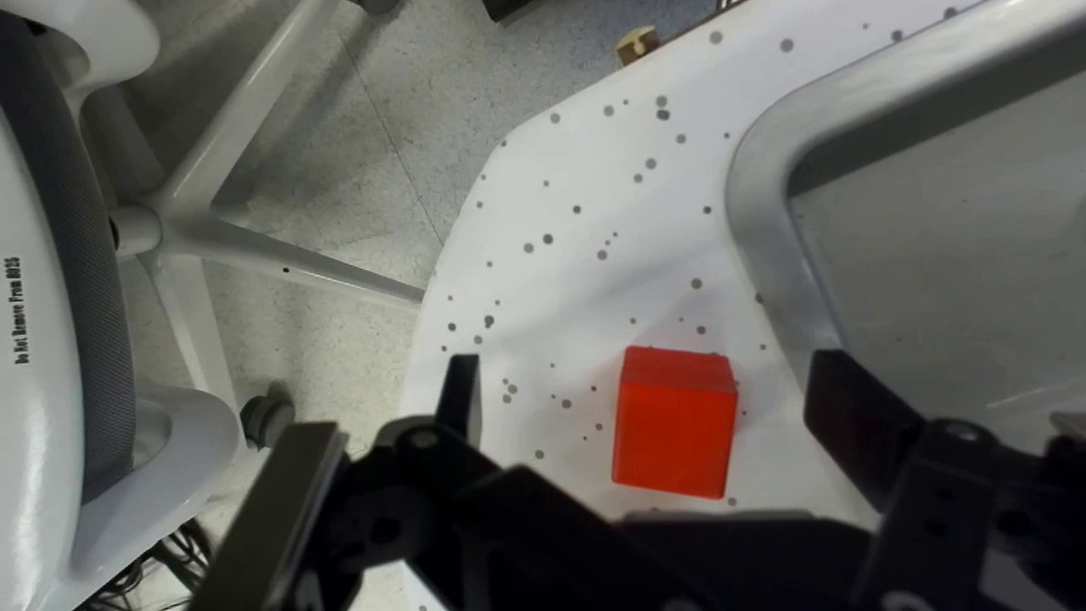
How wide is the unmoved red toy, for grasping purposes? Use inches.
A grasp on the unmoved red toy requires a jaw opening of about 1.1 inches.
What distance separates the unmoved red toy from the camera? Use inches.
The distance between the lens and the unmoved red toy is 5.9 inches.
